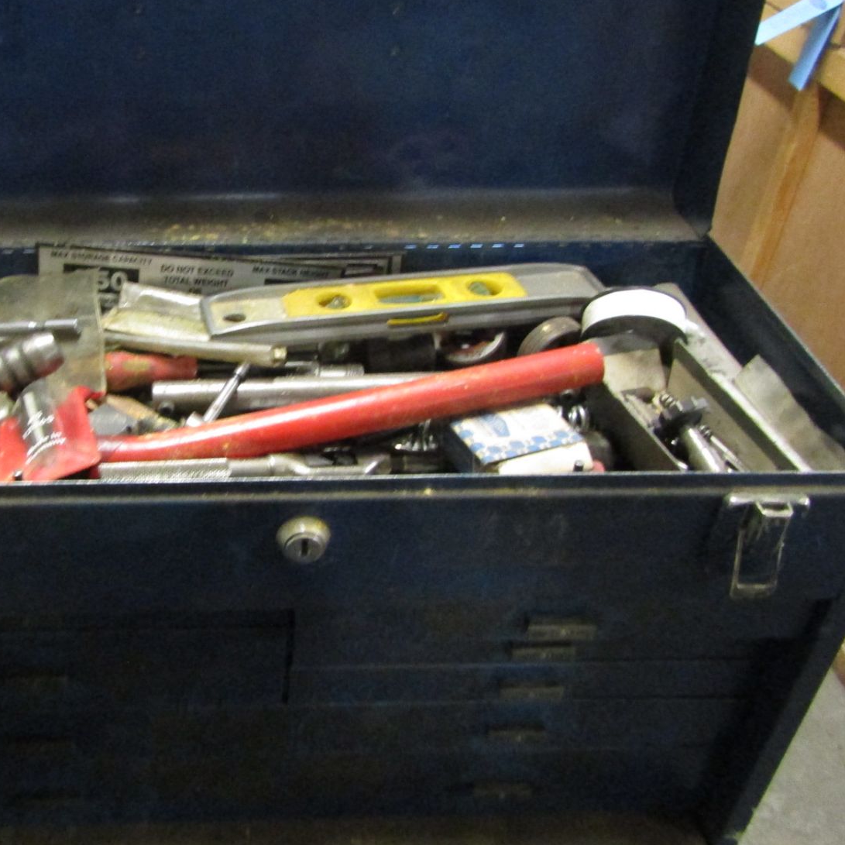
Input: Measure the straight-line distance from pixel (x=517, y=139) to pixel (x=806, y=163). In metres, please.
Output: 0.297 metres
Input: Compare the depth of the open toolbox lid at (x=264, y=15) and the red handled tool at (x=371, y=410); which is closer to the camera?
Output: the red handled tool
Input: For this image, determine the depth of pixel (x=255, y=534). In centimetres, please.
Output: 51.3 centimetres
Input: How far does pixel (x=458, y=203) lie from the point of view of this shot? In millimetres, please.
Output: 740 millimetres
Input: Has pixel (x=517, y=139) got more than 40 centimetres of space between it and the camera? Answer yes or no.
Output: yes
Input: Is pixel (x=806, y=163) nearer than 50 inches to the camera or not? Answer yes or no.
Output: yes
